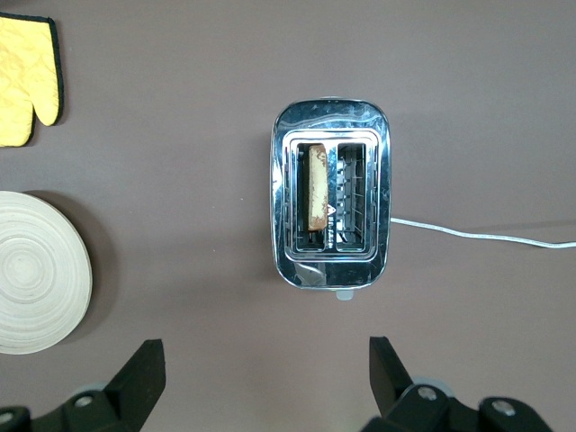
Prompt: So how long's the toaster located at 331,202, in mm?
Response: Around 245 mm.

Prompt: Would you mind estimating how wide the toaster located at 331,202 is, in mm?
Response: Around 155 mm.

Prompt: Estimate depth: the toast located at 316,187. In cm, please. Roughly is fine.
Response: Around 42 cm.

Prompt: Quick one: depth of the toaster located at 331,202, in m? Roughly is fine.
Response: Around 0.45 m.

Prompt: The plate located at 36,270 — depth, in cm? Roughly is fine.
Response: Around 65 cm.

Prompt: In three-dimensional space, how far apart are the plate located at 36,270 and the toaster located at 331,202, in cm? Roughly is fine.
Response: Around 58 cm.

